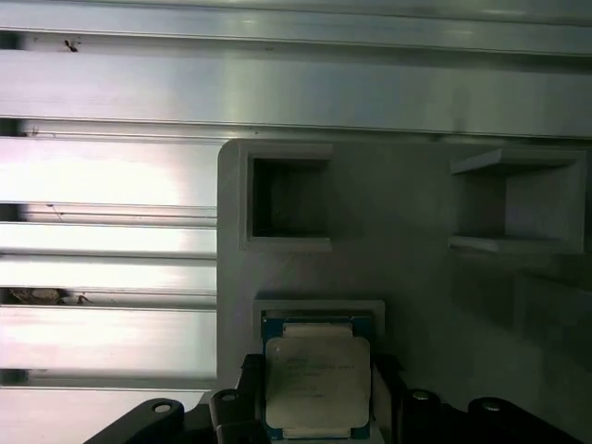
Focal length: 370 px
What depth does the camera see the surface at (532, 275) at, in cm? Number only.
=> 17
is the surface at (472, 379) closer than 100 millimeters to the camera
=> nope
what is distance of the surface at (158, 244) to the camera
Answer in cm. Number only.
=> 17
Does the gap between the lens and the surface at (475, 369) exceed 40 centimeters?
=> nope
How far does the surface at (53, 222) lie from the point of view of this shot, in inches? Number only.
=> 7
